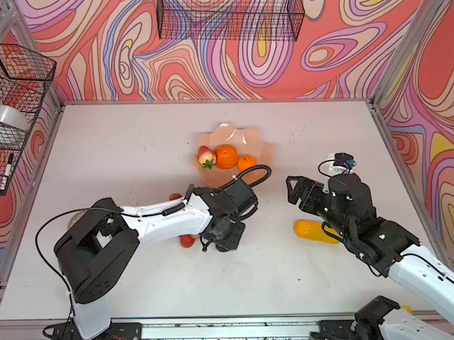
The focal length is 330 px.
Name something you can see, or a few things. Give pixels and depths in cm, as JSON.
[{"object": "red yellow fake strawberry", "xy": [206, 157], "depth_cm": 98.7}]
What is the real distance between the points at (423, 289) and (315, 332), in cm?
34.5
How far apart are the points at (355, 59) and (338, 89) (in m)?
0.136
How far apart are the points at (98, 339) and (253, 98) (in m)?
0.919
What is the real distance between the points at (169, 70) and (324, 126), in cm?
58.0
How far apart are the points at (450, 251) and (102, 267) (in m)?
0.953
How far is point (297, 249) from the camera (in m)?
0.891
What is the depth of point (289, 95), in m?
1.278
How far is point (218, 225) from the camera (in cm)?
63.9
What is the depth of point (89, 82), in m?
1.206
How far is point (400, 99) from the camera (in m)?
1.149
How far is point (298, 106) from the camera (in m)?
1.283
